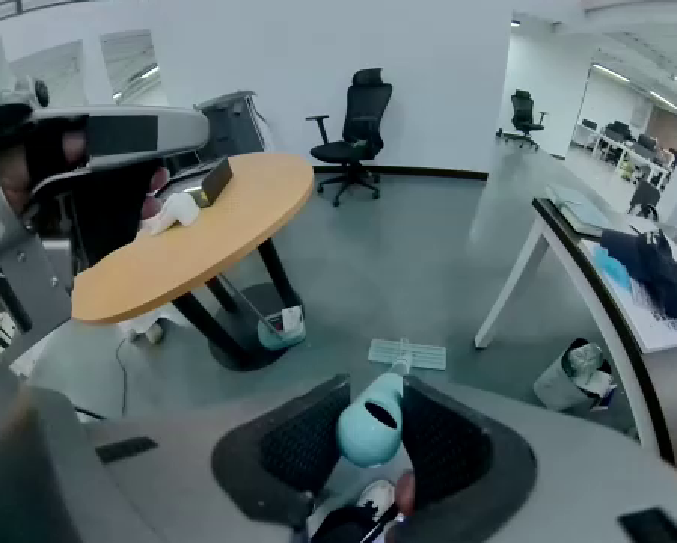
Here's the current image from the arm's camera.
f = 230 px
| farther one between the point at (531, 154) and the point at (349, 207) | The point at (531, 154) |
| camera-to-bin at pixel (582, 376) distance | 1.6 ft |
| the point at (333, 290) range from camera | 4.4 ft |
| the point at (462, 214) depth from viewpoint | 5.6 ft |
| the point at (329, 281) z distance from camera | 4.6 ft |
